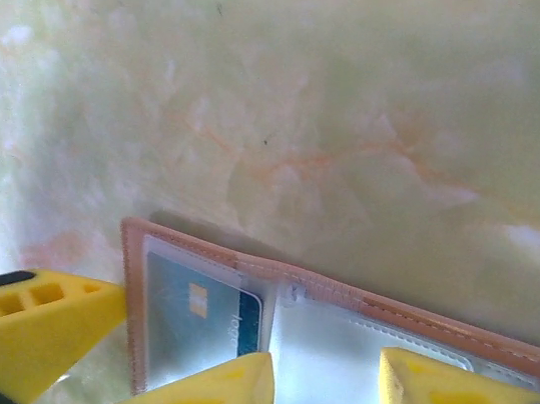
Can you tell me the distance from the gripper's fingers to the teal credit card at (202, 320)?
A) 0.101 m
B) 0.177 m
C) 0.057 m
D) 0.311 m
C)

